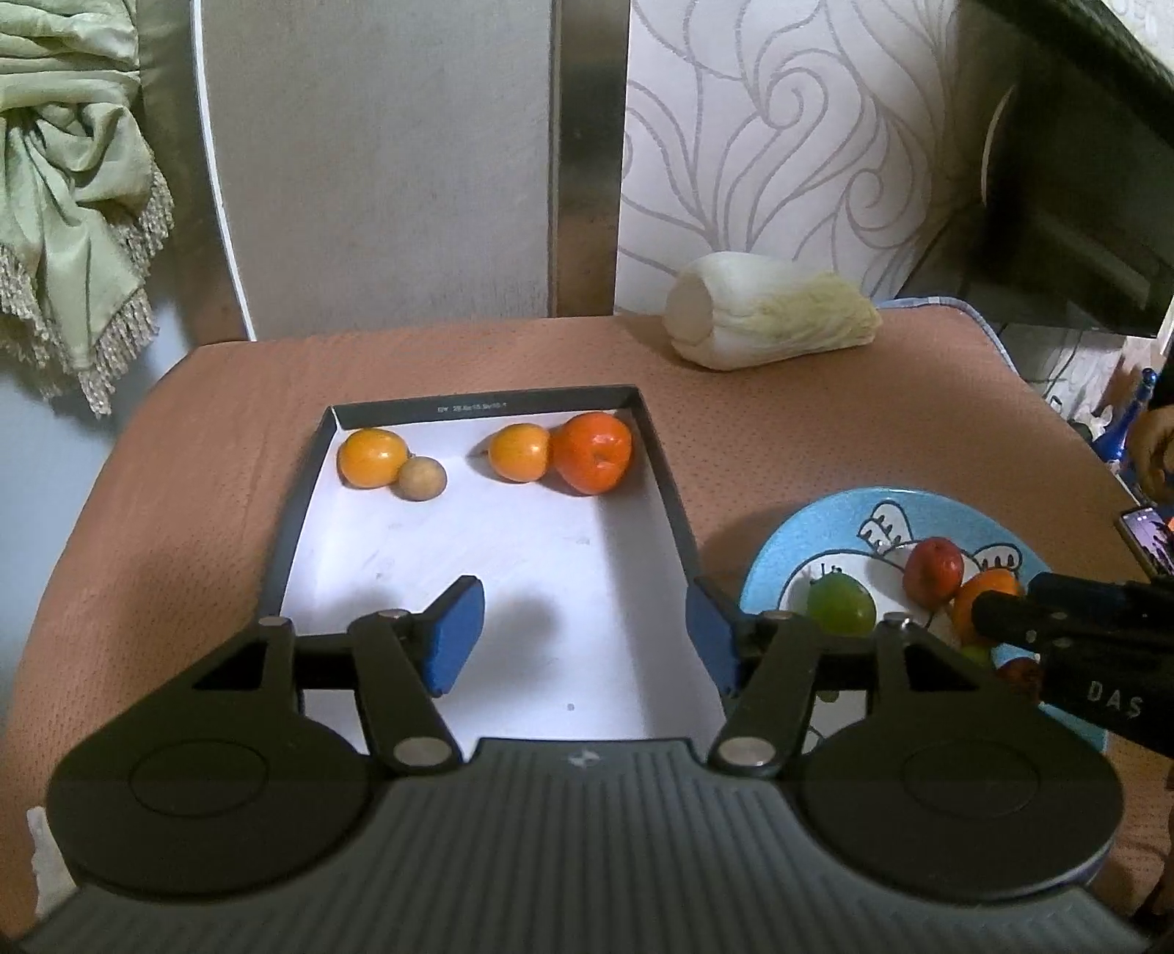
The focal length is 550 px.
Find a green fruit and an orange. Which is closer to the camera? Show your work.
Green fruit: pixel (841, 604), depth ≈ 21.0 cm
Orange: pixel (519, 448), depth ≈ 27.6 cm
Comparison: 21.0 < 27.6
Answer: green fruit
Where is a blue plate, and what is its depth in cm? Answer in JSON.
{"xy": [862, 531], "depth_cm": 25.1}
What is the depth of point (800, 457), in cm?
31.9
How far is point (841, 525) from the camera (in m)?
0.249
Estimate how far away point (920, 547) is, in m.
0.231
